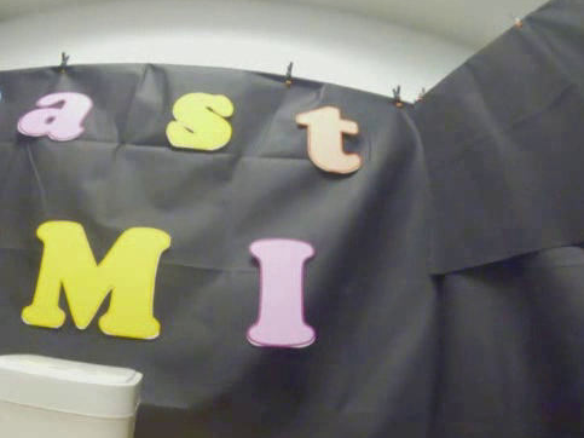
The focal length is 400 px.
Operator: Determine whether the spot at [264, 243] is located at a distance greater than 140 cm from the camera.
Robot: No.
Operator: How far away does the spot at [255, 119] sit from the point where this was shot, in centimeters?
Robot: Maybe 119 cm.
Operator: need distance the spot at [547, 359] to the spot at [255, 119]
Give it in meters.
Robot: About 1.06 m, straight-line.
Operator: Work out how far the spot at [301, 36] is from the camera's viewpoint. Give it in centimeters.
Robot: The camera is 144 cm from the spot at [301, 36].
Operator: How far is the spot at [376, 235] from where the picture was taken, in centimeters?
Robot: Maybe 105 cm.
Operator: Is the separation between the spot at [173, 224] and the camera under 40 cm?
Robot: No.
